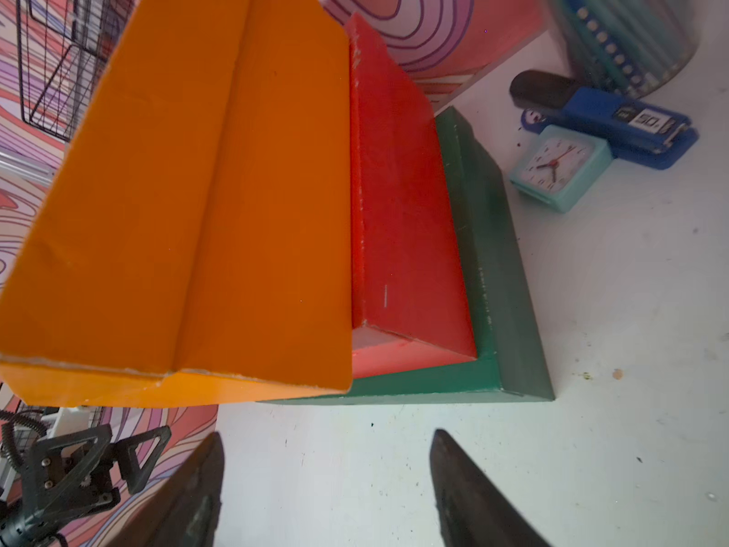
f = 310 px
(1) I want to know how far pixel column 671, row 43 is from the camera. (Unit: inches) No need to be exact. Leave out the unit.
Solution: 11
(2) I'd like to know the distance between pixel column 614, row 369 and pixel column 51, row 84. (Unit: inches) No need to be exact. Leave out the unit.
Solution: 34
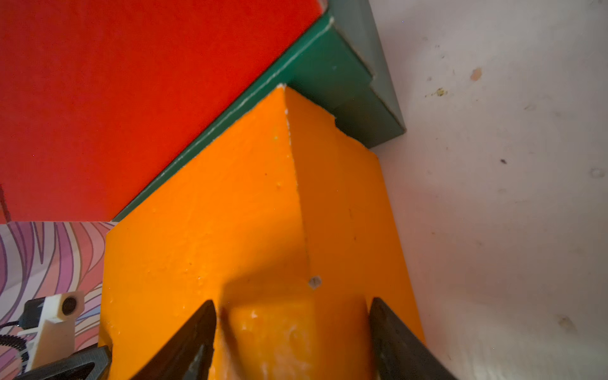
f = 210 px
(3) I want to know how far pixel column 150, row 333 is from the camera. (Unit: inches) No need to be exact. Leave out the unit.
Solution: 6
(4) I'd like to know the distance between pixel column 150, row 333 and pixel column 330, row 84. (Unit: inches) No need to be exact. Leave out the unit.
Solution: 7
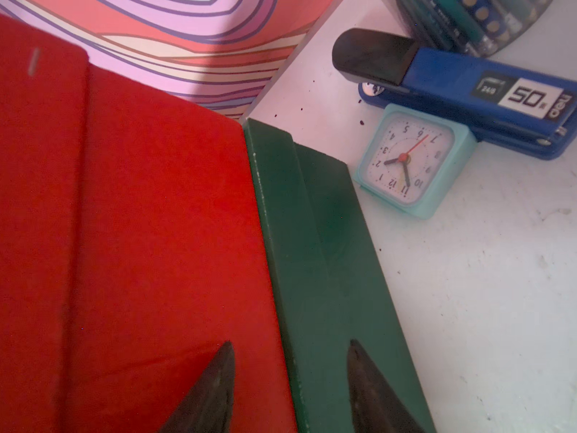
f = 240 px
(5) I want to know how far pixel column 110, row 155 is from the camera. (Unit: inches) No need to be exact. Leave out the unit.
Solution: 4
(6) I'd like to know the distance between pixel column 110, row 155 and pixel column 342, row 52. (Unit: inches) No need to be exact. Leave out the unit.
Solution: 7
